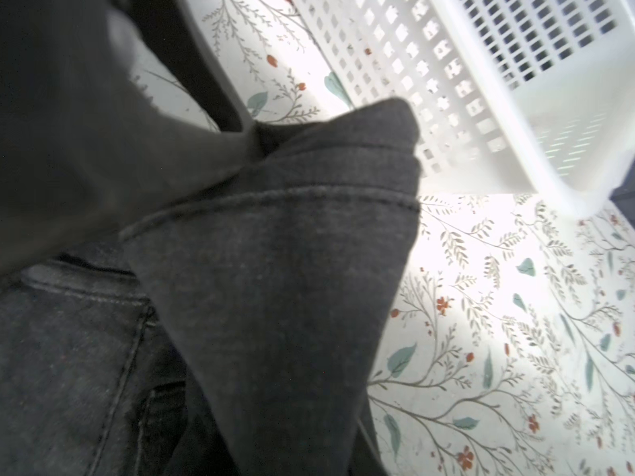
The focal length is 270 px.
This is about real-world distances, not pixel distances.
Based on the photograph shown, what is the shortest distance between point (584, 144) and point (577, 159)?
0.022 metres

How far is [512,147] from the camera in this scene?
13.2cm

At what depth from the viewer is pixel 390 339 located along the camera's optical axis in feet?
0.684

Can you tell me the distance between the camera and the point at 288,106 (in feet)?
0.664

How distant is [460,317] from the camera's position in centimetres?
24.9

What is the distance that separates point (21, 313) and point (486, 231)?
0.340m

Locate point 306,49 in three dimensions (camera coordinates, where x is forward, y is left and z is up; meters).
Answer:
(0.219, 0.010, 0.144)

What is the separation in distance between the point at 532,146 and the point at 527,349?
234 millimetres

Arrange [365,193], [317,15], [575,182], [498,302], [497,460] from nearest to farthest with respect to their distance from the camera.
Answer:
[365,193] → [575,182] → [317,15] → [497,460] → [498,302]

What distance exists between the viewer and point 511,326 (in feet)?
0.916

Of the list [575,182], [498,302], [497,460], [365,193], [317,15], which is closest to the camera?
[365,193]

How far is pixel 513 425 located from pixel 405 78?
0.283m

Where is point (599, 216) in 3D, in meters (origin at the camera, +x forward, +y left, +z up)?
(0.409, -0.388, 0.029)

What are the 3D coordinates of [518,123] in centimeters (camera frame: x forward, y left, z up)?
(12.9, -9.0, 4.8)

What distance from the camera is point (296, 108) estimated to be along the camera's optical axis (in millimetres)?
206

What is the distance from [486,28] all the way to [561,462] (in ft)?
1.305

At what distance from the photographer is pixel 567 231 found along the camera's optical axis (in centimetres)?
36.3

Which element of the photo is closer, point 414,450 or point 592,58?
point 414,450

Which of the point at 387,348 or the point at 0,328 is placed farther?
the point at 387,348

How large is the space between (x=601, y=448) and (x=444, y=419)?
0.228 meters

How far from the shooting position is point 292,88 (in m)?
0.207

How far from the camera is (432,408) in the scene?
21.5 centimetres

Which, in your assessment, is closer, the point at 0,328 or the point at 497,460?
the point at 0,328
